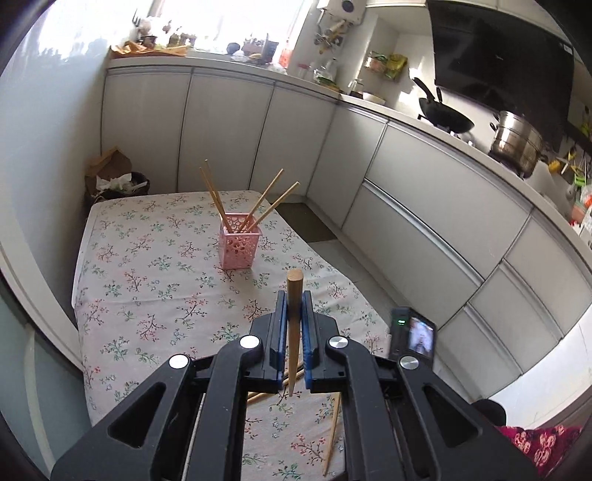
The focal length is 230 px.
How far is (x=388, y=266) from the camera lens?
0.990m

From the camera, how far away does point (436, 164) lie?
2.383 feet

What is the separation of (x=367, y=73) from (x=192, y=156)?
1320 mm

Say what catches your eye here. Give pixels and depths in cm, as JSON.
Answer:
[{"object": "pink holder", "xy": [239, 241], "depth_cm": 44.2}, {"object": "loose chopstick", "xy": [333, 429], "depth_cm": 25.7}, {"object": "floral cloth", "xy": [148, 266], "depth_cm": 40.7}, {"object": "wooden chopstick", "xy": [294, 296], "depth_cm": 10.5}]

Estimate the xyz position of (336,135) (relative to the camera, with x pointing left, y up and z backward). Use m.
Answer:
(-0.226, 0.601, -1.172)

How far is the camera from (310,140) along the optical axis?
3.965 feet

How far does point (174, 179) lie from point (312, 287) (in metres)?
0.879

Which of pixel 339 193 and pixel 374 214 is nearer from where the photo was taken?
pixel 374 214

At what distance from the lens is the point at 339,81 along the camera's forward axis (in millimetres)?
1378

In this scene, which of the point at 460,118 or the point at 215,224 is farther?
the point at 460,118

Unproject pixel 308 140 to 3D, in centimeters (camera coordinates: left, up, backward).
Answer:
(-7.3, 58.1, -121.0)

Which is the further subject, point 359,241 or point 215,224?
point 359,241

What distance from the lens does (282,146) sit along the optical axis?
45.78 inches

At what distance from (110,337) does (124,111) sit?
900mm

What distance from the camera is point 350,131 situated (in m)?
1.076

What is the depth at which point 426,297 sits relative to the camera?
0.822 m

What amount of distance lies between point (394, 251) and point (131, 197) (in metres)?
1.039

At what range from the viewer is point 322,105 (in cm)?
108.9
